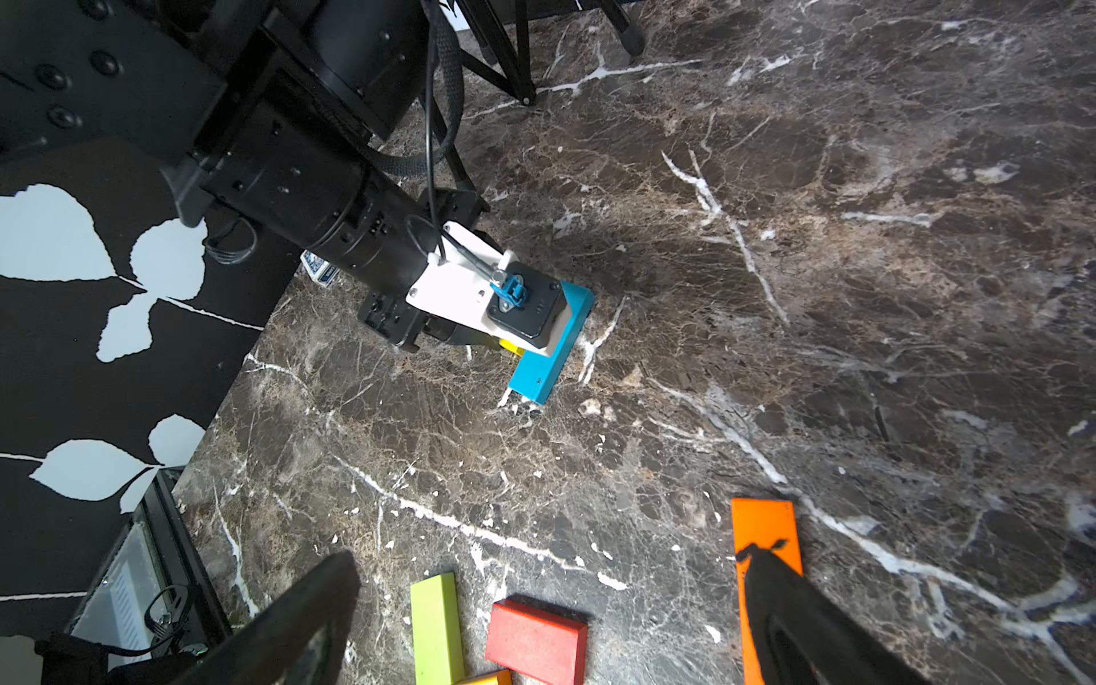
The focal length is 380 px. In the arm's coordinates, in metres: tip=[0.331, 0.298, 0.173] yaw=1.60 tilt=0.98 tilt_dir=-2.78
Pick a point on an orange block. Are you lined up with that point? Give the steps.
Orange block: at (762, 519)
Where the gripper would land if lowered vertically: (666, 558)
Offset right in the image ~ 0.054 m
Offset up in the image ~ 0.017 m
Image right, in the arm's axes = (cos(yaw), sin(yaw)) = (cos(1.60), sin(1.60)) = (-0.029, 1.000)
Image up, in the arm's axes = (-sin(yaw), cos(yaw)) = (-1.000, -0.029)
Move = offset right * image right + offset up * image up = 0.054 * (-0.029, 1.000) + 0.017 * (-1.000, -0.029) = (-0.019, 0.054) m
New position = tip + move = (0.331, 0.298) + (-0.019, 0.054) = (0.312, 0.352) m
Length of the move = sqrt((-0.019)**2 + 0.054**2) = 0.057 m
Lined up (within 0.02 m)? 0.057 >= 0.02, so no
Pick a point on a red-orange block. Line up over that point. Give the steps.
Red-orange block: at (534, 640)
Where the gripper would land if lowered vertically: (666, 558)
Offset right in the image ~ -0.080 m
Offset up in the image ~ -0.042 m
Image right, in the arm's axes = (cos(yaw), sin(yaw)) = (cos(1.60), sin(1.60)) = (-0.029, 1.000)
Image up, in the arm's axes = (-sin(yaw), cos(yaw)) = (-1.000, -0.029)
Move = offset right * image right + offset up * image up = -0.080 * (-0.029, 1.000) + (-0.042) * (-1.000, -0.029) = (0.044, -0.079) m
New position = tip + move = (0.331, 0.298) + (0.044, -0.079) = (0.375, 0.219) m
Length of the move = sqrt(0.044**2 + (-0.079)**2) = 0.090 m
Already lined up (within 0.02 m)? 0.090 >= 0.02, so no
